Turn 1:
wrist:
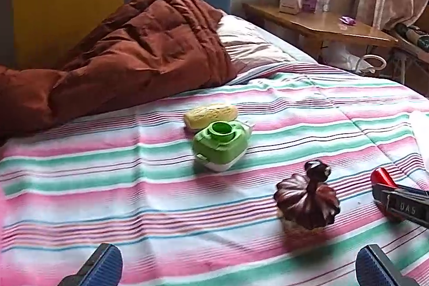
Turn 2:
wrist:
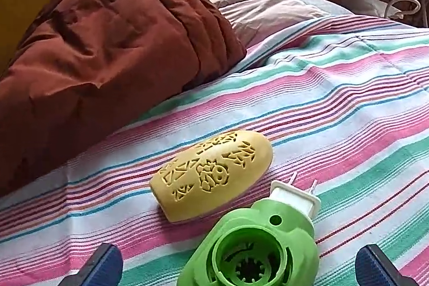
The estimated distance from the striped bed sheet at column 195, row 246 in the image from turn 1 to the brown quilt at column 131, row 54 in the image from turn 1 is 12.4 inches.
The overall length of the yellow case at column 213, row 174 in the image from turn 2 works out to 2.8 inches.
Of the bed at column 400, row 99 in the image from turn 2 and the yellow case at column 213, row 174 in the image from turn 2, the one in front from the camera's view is the yellow case.
